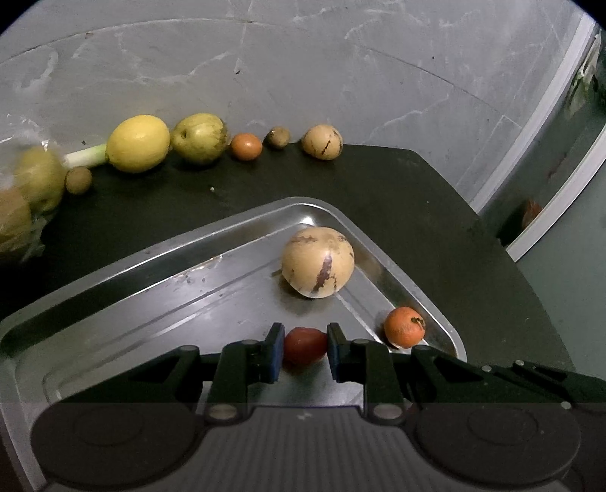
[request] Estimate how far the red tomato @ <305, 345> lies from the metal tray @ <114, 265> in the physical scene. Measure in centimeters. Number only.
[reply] 13.4
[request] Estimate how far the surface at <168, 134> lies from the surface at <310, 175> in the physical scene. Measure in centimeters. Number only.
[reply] 15.4
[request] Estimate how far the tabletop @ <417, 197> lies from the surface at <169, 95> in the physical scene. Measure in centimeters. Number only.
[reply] 31.2
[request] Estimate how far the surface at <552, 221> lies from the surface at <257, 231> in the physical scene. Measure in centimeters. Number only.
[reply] 80.6
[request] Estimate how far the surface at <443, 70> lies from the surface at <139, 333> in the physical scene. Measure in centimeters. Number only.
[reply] 48.8
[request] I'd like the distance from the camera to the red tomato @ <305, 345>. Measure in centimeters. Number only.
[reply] 15.4
